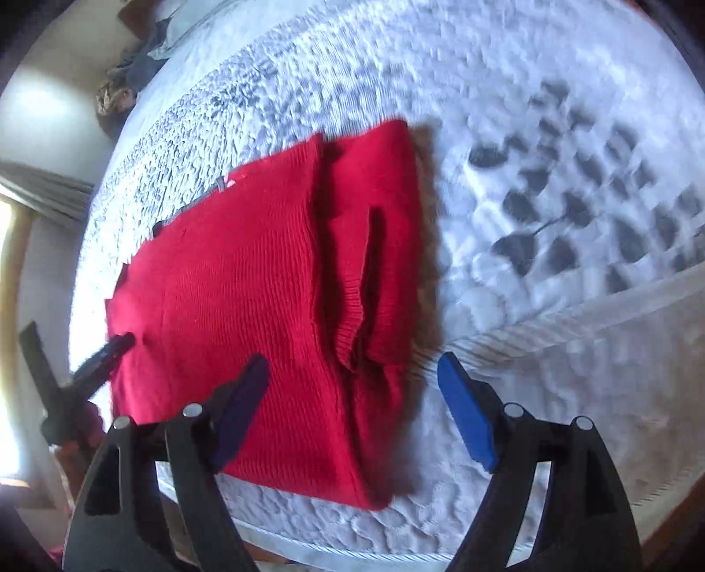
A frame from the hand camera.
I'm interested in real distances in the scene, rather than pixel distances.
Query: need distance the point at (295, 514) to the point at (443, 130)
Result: 31.7 cm
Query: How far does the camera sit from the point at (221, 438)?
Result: 6.6 cm
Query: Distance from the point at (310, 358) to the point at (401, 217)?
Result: 9.6 cm
